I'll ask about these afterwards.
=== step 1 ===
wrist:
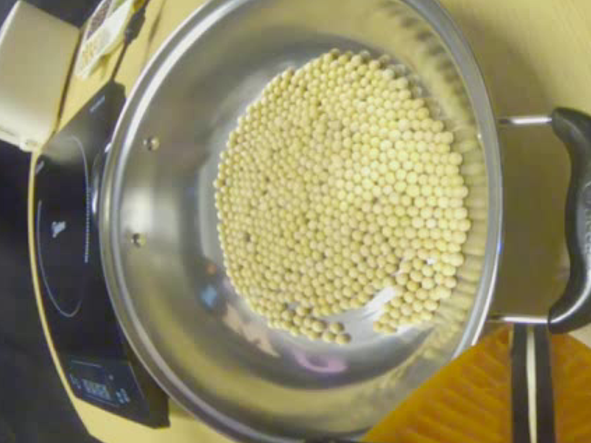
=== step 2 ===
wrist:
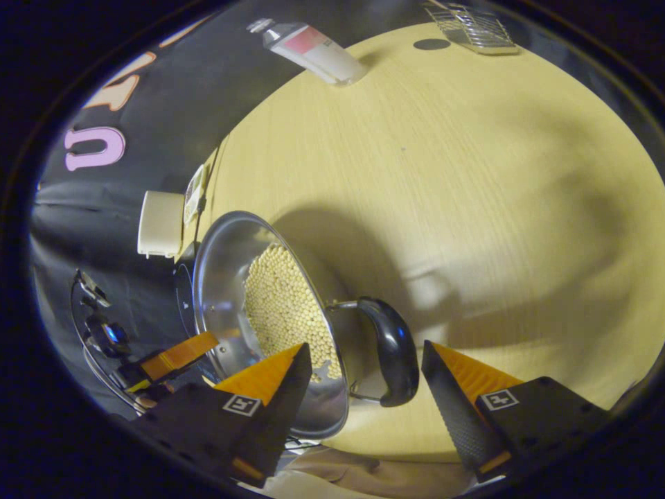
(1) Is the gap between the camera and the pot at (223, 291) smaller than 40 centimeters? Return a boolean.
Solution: True
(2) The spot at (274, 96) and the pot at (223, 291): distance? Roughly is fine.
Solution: 45 centimeters
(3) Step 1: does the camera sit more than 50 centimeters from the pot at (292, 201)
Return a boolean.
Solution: False
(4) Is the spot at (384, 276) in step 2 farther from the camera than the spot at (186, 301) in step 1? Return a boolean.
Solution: False
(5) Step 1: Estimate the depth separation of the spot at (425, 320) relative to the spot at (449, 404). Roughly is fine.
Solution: 12 centimeters
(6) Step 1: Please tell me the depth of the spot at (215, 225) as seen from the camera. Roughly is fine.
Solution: 33 centimeters
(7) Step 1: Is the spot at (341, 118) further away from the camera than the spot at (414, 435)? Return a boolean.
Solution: True
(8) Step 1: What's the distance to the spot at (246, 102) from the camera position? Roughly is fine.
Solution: 31 centimeters
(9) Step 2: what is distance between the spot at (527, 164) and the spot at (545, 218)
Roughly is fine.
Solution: 5 centimeters
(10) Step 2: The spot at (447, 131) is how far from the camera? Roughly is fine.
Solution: 15 centimeters
